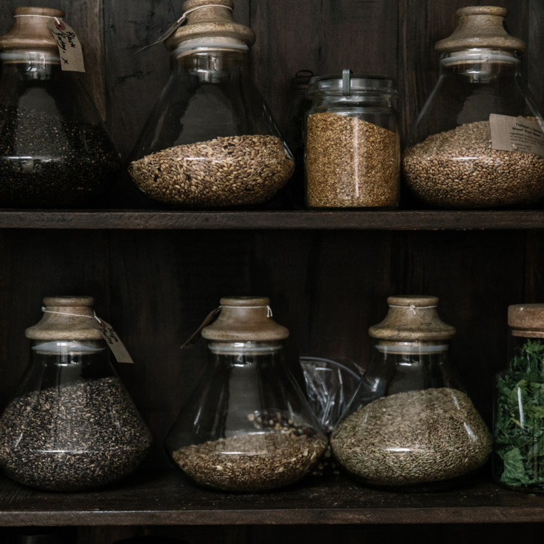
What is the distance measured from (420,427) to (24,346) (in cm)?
66

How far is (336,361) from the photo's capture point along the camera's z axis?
119cm

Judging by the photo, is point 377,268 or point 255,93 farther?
point 377,268

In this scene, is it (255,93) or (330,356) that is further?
(330,356)

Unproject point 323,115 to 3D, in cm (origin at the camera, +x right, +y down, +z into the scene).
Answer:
(7, -22, 98)

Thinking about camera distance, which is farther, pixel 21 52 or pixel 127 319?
pixel 127 319

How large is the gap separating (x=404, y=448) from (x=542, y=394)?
21 cm

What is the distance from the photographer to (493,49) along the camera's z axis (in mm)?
1000

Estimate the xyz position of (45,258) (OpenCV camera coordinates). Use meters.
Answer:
(-0.38, -0.02, 1.16)

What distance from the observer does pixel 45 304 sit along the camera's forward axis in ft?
3.39

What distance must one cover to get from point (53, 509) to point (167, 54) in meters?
0.73

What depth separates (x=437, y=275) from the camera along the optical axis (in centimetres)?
120

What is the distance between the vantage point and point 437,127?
1008 mm

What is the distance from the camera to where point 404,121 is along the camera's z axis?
3.85ft

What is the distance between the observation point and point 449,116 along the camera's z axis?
1.01m

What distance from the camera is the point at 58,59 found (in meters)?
1.00

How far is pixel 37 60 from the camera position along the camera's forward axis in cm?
99

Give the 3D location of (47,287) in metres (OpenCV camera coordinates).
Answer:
(-0.38, 0.03, 1.16)

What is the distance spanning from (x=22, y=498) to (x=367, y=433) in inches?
19.4

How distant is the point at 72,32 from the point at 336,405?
0.72 metres

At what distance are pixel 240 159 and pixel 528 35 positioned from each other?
0.59 metres
